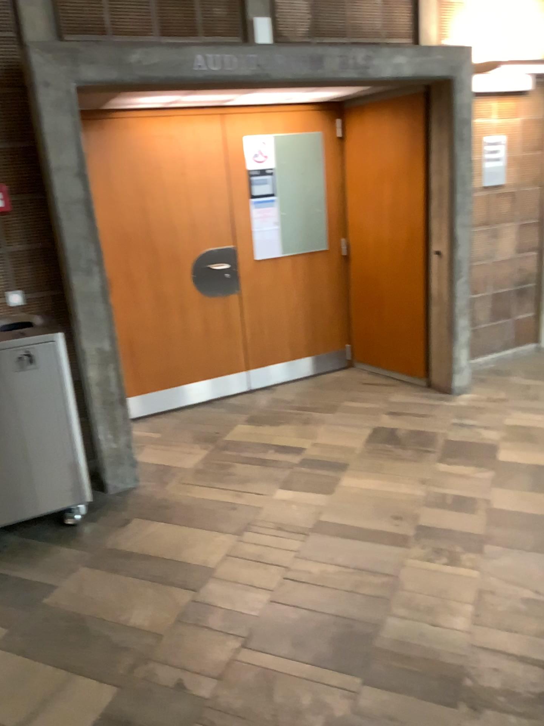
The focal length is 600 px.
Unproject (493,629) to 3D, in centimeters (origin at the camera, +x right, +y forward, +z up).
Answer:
(78, 210, -96)

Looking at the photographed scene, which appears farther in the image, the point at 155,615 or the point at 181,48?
the point at 181,48

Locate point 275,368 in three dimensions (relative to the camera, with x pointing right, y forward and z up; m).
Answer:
(0.03, 4.82, -0.11)

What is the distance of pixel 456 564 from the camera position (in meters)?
2.46

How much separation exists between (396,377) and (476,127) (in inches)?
75.6

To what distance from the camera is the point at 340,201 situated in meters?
4.73

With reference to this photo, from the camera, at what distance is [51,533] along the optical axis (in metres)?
2.94

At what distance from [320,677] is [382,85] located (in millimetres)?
3202

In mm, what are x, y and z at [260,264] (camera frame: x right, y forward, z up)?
(-77, 4547, 694)

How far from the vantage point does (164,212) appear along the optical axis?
13.5 feet

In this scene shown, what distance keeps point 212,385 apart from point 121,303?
3.11 feet

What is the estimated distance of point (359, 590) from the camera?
2.36m

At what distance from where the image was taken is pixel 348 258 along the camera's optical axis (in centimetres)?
479

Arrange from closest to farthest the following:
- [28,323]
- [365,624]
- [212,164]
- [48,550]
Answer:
[365,624] → [48,550] → [28,323] → [212,164]

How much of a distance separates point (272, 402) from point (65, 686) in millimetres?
2645

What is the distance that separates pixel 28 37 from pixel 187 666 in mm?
2829

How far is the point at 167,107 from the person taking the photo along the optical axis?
393cm

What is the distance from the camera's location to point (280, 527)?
2838 millimetres

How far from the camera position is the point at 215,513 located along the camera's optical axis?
9.88 feet

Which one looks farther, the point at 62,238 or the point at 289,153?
the point at 289,153

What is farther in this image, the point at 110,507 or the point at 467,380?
the point at 467,380

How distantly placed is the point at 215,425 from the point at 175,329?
0.79 metres

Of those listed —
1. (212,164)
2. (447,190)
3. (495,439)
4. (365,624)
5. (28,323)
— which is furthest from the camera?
(212,164)
